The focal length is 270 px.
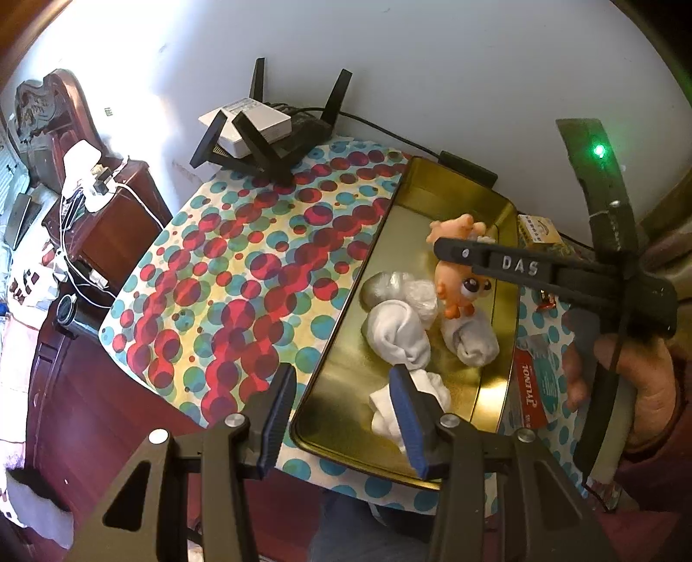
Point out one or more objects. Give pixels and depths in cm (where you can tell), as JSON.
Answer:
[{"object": "black router", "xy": [307, 135], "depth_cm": 32.3}, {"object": "rolled white sock", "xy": [386, 410]}, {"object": "Tylenol box", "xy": [534, 385], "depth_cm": 21.5}]

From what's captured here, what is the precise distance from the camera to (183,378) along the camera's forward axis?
0.680ft

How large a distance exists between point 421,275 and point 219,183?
28.3cm

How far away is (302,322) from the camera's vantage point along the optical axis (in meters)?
0.24

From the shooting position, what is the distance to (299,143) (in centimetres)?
31.5

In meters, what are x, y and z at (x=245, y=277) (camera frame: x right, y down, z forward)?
(-0.098, -0.021, 0.256)

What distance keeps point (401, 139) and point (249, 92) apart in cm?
28.7

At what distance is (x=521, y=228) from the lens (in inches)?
11.99

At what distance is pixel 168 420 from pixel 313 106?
104.4 cm

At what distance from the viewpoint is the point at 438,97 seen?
0.28 meters

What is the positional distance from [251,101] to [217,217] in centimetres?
20.1

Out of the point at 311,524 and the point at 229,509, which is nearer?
the point at 229,509

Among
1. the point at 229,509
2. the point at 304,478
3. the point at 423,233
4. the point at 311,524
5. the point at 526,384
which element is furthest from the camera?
the point at 311,524

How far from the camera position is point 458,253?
0.17 meters

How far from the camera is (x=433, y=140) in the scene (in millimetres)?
343

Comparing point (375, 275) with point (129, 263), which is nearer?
point (375, 275)

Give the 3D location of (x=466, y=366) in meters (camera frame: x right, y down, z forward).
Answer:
(0.121, 0.068, 0.235)

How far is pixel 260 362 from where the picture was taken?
224 millimetres
